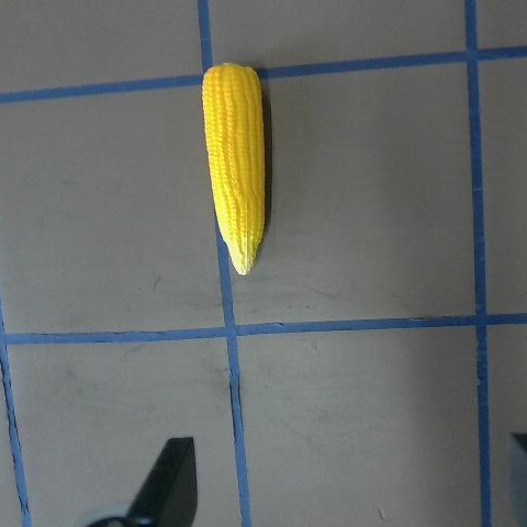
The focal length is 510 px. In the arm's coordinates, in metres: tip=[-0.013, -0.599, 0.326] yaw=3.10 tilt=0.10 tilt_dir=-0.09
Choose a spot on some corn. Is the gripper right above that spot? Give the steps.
Corn: at (232, 98)
Where the gripper would land: (353, 291)
Offset right in the picture ≈ -0.101 m
Offset up in the picture ≈ 0.172 m
Picture right, in the arm's axes = (cos(yaw), sin(yaw)) = (cos(3.10), sin(3.10)) = (-0.999, 0.042)
Picture up, in the arm's axes = (-sin(yaw), cos(yaw)) = (-0.042, -0.999)
Move = offset right × picture right + offset up × picture up = -0.101 × (-0.999, 0.042) + 0.172 × (-0.042, -0.999) = (0.094, -0.176) m
Target = tip + move = (-0.013, -0.599) + (0.094, -0.176) = (0.081, -0.775) m
Distance to move = √(0.094² + (-0.176)²) = 0.200 m
Lined up (within 0.02 m)? 0.200 ≥ 0.02, so no
